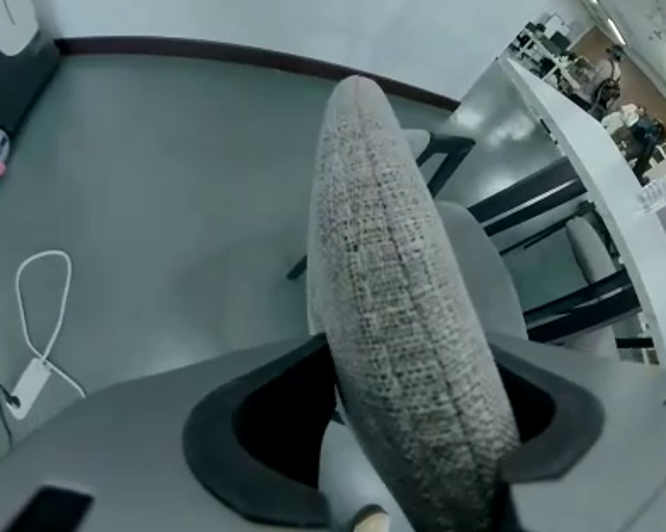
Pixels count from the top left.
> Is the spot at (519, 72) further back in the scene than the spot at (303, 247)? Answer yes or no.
No.
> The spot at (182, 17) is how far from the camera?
The depth is 30.9 in.
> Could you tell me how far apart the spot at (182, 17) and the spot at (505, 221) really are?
Just about 67.2 in.
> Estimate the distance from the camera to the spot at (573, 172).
It's roughly 14.6 in from the lens.
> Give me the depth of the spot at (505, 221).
That's 35.2 in.
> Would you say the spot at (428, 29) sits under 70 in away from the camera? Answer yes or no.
Yes.
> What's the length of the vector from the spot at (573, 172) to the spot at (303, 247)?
That's roughly 32.5 in.
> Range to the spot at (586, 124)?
I'd say 15.2 in.
